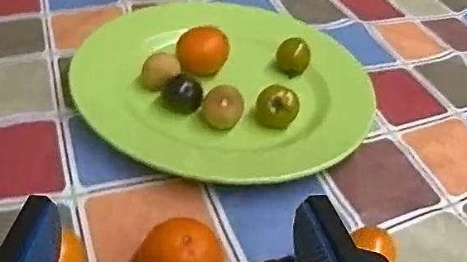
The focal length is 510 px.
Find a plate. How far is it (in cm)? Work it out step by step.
Location: (337, 100)
Edge pixels: (70, 68), (372, 118)
Apparent span = sqrt((372 - 70)^2 + (118 - 68)^2) = 306 px
True span: about 21.7 cm
Depth = focal length * true span / apparent span = 510 * 21.7 / 306 = 36.2 cm
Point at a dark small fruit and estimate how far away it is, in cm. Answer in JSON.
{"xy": [180, 92], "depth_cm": 34.2}
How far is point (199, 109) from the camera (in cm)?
34.4
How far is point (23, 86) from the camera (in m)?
0.38
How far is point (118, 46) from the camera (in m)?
0.40
